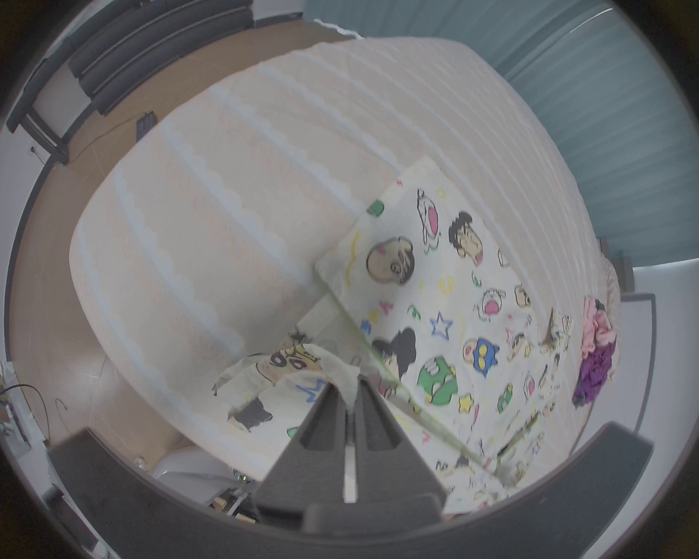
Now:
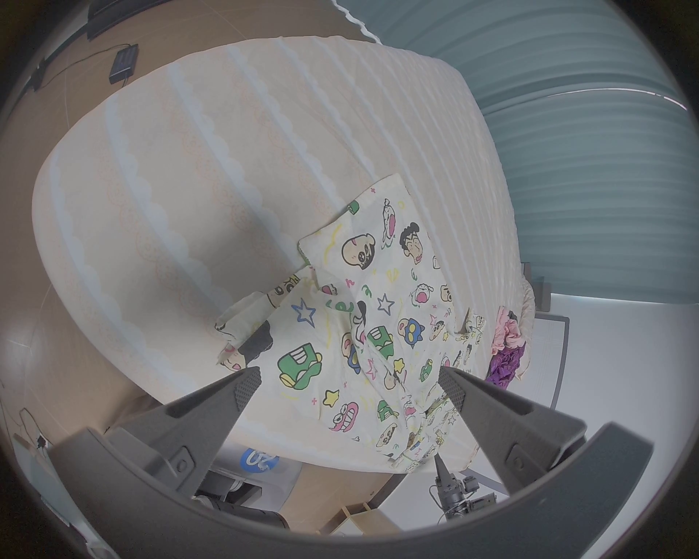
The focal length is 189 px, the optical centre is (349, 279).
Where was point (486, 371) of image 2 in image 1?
[576, 381]
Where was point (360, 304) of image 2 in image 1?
[407, 332]
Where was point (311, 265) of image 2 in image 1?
[332, 291]
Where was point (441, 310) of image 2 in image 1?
[518, 319]
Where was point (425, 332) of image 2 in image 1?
[500, 352]
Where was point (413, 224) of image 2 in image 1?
[462, 214]
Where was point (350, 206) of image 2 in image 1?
[371, 208]
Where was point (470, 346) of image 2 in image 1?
[557, 356]
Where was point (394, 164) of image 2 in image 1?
[420, 148]
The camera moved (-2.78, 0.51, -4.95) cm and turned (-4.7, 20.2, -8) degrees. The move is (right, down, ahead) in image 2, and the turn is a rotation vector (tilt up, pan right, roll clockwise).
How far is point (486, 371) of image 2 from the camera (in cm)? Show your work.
Match in image 1: (576, 381)
Lens distortion: too large to triangulate
Estimated depth ≈ 64.5 cm
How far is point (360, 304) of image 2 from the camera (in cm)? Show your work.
Match in image 1: (407, 332)
Lens distortion: small
With the camera's turn undone = (407, 332) rotated by (4.7, -20.2, 8) degrees = (332, 316)
Parallax in x = 332 − 360 = -28 px
Pixels from centre = 332 − 349 = -17 px
Depth = (focal length × move right − pixels from centre × move ahead) / parallax = (189 × (-2.78) − (-17) × (-4.95)) / (-28) = (-525.42 − 84.15) / (-28) = -609.57 / (-28) = 21.8 cm
